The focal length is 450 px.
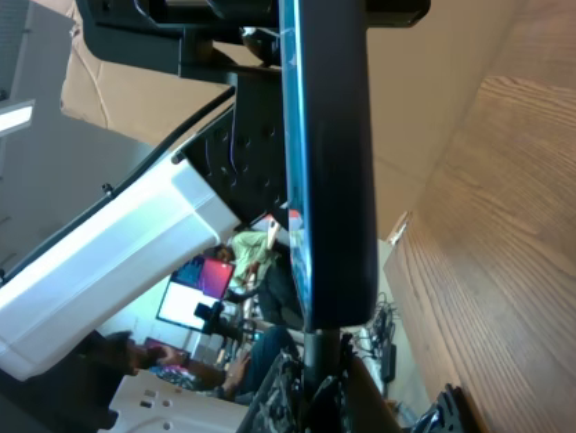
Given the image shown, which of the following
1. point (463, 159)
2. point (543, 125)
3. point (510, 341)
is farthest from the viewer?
point (463, 159)

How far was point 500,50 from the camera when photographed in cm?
74.9

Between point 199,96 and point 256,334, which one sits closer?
point 199,96

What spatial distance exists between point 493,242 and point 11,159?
3.60 metres

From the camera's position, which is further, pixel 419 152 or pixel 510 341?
pixel 419 152

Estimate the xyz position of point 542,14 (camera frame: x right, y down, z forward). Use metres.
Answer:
(0.396, -0.315, 0.657)

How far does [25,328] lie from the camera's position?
298mm

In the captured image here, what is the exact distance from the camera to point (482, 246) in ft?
1.92

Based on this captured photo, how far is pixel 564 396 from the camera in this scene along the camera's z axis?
1.237 ft

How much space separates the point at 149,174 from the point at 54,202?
3.60 meters

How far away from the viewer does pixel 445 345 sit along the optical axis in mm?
586

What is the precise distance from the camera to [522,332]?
0.45m

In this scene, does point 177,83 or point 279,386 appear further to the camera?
point 177,83

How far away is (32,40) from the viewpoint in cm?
311.1

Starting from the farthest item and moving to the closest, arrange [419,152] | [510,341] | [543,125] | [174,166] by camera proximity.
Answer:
[419,152]
[543,125]
[510,341]
[174,166]

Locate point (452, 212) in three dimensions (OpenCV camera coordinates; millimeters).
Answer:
(267, -7, 704)

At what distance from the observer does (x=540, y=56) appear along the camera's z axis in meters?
0.62

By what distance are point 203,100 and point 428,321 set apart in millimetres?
512

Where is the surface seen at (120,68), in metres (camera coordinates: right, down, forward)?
(-0.274, -0.245, 0.769)

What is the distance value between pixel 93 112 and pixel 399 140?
54.3 centimetres

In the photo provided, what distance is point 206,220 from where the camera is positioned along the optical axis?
0.26 m

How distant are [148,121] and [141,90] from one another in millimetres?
51

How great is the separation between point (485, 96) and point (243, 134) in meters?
0.65
